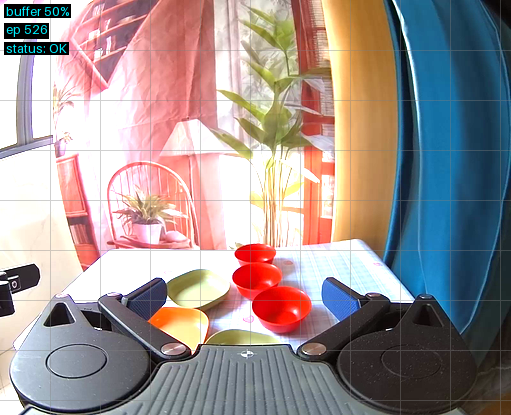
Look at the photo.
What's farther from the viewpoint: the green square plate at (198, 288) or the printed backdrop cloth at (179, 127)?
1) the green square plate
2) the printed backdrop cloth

2

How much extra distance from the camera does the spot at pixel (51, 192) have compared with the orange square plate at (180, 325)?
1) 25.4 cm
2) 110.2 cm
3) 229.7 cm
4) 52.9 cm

4

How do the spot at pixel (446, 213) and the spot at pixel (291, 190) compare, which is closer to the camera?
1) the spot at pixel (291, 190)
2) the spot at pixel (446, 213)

2

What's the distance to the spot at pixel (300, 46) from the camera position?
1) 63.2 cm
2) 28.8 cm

1

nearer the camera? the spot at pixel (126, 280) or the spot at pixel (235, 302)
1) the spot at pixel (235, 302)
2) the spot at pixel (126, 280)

1

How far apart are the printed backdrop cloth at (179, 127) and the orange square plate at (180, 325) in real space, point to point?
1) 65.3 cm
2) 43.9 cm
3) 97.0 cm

1

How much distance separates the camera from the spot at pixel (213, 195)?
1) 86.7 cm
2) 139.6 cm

1

